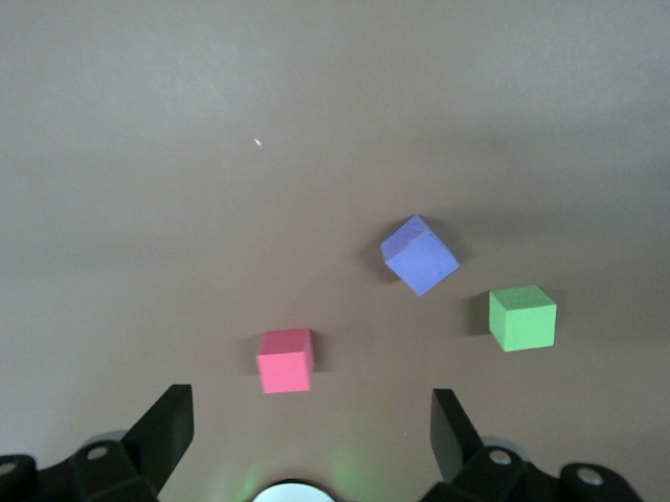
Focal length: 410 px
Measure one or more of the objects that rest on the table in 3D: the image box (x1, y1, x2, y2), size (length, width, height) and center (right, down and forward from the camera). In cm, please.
blue cube: [381, 215, 460, 296], [7.0, 6.1, 6.3], [9.9, 0.1, 48.8] cm
green cube: [489, 286, 557, 351], [6.7, 6.1, 6.0], [23.5, 8.2, 51.7] cm
pink cube: [256, 328, 313, 393], [6.8, 6.4, 5.6], [-6.2, 14.3, 54.3] cm

